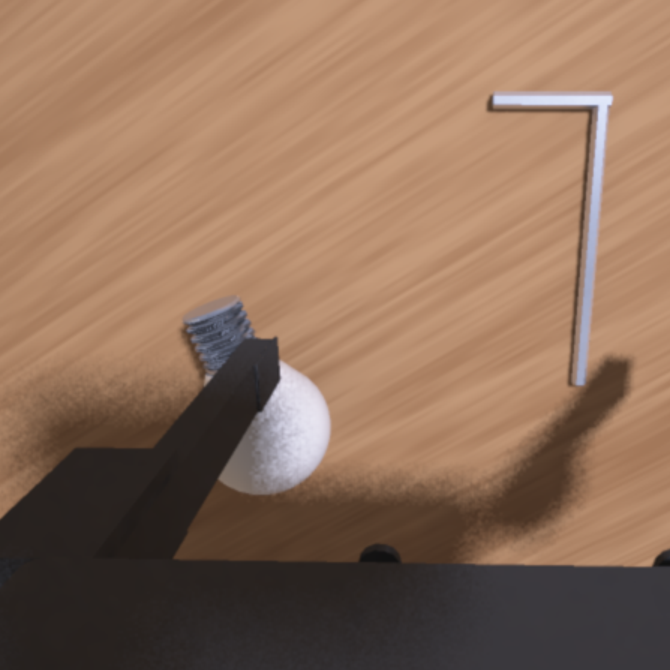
How far would the fingers have to move in a straight line to touch the surface at (48, 18)? ~14.5 cm
Is the separation between the hex key and the tool tip below 2.5 cm? (Y/N) N
To aim at the bulb, where should the TCP go, across and up or down? left by 5.2 cm and down by 1.7 cm
